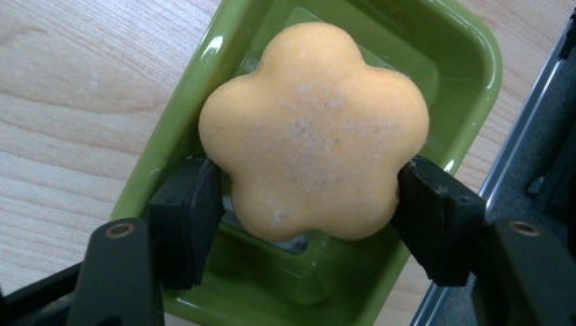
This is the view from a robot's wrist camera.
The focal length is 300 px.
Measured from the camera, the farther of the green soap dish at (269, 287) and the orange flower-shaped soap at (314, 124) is the green soap dish.
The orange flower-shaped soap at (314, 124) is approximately 0.055 m in width.
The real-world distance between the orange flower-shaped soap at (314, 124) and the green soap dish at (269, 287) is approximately 0.076 m.
